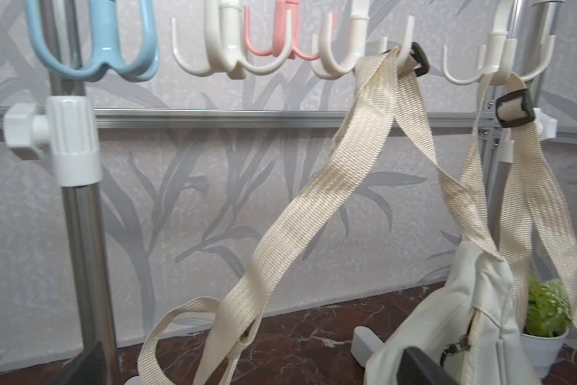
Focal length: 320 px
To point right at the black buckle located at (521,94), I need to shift 227mm right and 29mm up.
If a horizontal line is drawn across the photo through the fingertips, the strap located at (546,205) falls above it.
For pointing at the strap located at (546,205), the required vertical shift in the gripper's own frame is down.
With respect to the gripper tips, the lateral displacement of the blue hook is 85mm left.
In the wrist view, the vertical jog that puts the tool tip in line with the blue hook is 64mm up.
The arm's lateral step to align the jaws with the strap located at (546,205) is 250mm right.
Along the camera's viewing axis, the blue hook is 187mm out.
